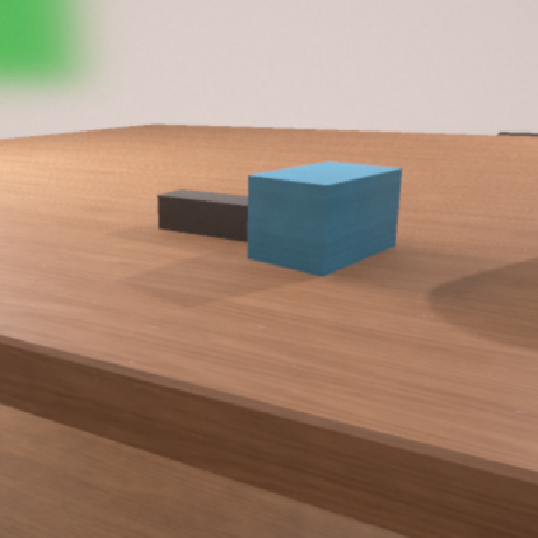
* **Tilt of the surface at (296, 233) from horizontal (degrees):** 90°
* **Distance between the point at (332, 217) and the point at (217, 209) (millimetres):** 89mm
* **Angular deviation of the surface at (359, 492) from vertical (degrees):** 0°
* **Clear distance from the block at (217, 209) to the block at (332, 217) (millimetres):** 16mm
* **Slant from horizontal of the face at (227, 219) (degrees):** 90°
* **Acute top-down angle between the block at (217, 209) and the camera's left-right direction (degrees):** 27°
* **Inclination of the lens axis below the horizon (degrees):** 18°
